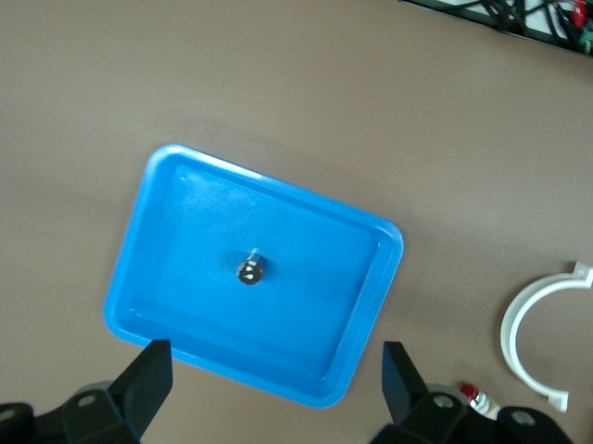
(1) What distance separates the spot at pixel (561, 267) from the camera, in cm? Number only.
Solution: 47.8
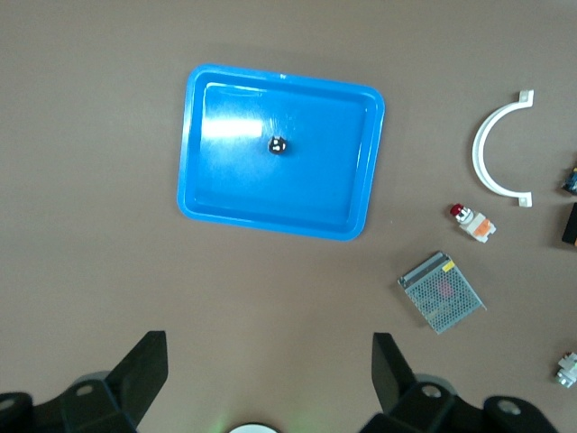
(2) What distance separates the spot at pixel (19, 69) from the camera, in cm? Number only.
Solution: 60.9
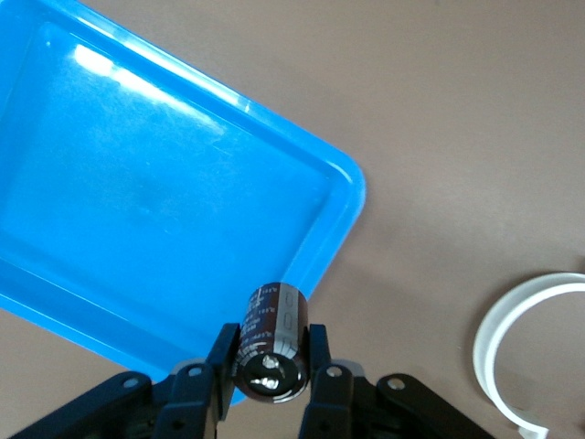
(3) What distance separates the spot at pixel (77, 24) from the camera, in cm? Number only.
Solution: 27.3
